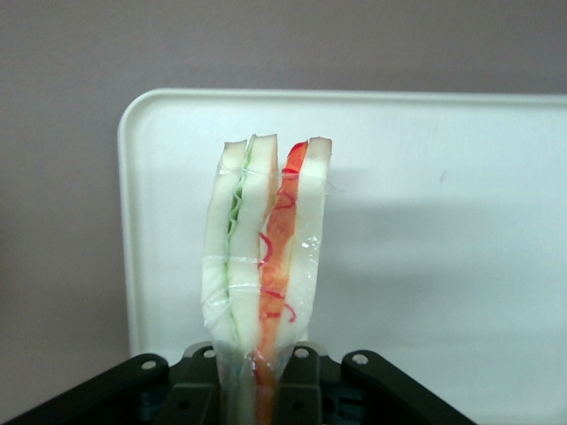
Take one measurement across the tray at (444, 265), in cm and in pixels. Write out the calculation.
Actual size: about 21.2 cm
Edge pixels: (341, 356), (345, 92)
Size in the image = sqrt((345 - 341)^2 + (356 - 92)^2) = 264 px
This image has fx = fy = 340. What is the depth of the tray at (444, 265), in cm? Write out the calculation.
Distance from the camera = focal length * actual size / size in the image = 340 * 21.2 / 264 = 27.3 cm
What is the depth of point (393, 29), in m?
0.245
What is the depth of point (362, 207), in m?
0.267
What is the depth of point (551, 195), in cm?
26.2
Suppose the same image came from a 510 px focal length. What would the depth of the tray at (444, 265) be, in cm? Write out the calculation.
Distance from the camera = focal length * actual size / size in the image = 510 * 21.2 / 264 = 41.0 cm
